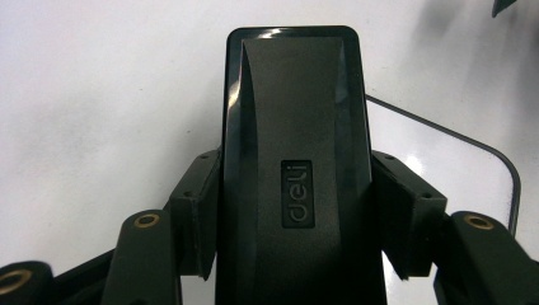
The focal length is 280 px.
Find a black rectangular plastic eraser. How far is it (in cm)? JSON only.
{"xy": [300, 256], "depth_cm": 7.4}
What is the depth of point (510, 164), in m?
0.165
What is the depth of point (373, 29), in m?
0.202
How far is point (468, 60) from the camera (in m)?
0.195
